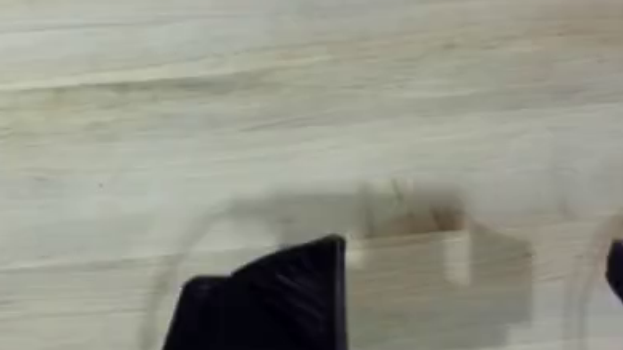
The z-distance from the camera to the point at 52,278 is 447 millimetres.
Going straight from the point at 71,237 to the point at 433,232 covers 275 millimetres.
The distance from the point at 327,230 to the point at 397,306 is 79 millimetres.
From the point at 52,278 to the point at 362,72 it is 284 millimetres.
The distance between the lens and the point at 617,2 is 465 millimetres.
